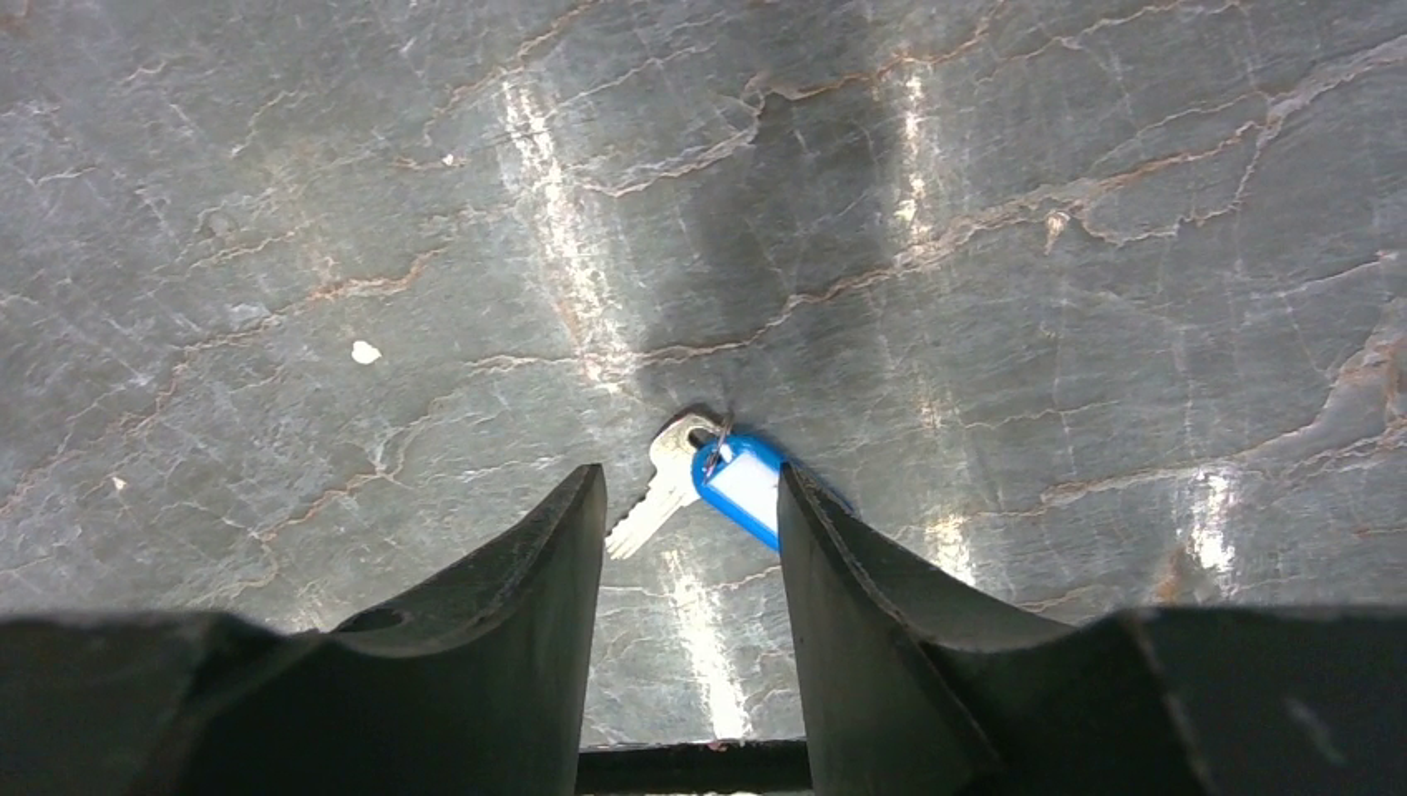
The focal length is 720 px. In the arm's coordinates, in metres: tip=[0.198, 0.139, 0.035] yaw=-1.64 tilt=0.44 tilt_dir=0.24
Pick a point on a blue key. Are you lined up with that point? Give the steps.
Blue key: at (740, 488)
Where the gripper would land: (706, 425)
Offset right in the picture ≈ 0.009 m
Offset up in the picture ≈ -0.015 m
Picture right, in the arm's axes = (cos(yaw), sin(yaw)) = (cos(-1.64), sin(-1.64)) = (-0.069, -0.998)
Picture up, in the arm's axes = (-sin(yaw), cos(yaw)) = (0.998, -0.069)
Move = offset right × picture right + offset up × picture up = 0.009 × (-0.069, -0.998) + (-0.015) × (0.998, -0.069) = (-0.016, -0.008) m
Goal = tip + move = (0.198, 0.139) + (-0.016, -0.008) = (0.182, 0.131) m
Distance to move = √((-0.016)² + (-0.008)²) = 0.018 m
Lined up (within 0.02 m)? 0.018 < 0.02, so yes
